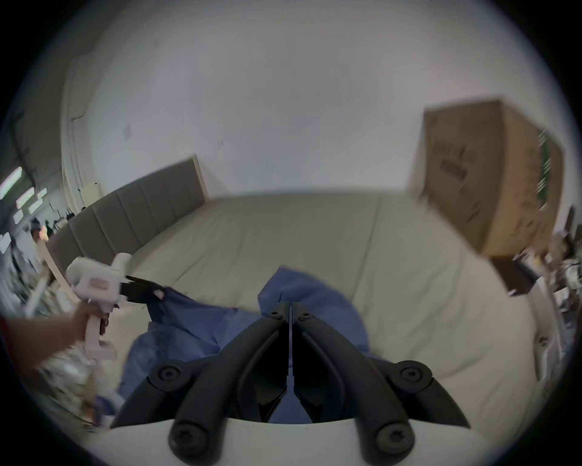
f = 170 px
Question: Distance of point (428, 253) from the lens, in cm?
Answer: 38.6 cm

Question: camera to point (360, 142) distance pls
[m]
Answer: 0.790 m

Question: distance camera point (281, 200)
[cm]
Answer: 91.3 cm

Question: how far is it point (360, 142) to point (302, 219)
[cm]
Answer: 54.7 cm

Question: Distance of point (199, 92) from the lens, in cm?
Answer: 84.1 cm

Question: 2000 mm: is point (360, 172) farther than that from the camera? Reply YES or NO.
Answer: NO

